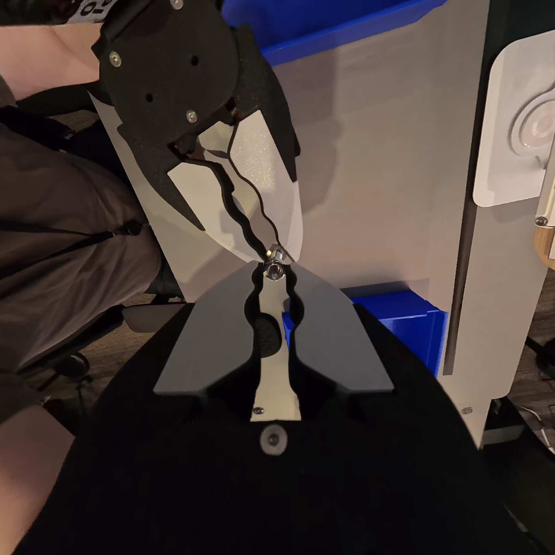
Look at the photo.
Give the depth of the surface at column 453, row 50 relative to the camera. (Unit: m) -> Looks like 0.327 m.
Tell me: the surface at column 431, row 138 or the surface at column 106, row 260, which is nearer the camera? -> The nearer one is the surface at column 431, row 138.
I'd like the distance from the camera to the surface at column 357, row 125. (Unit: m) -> Estimated at 0.370 m.
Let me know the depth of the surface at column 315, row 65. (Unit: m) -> I'd say 0.338 m.
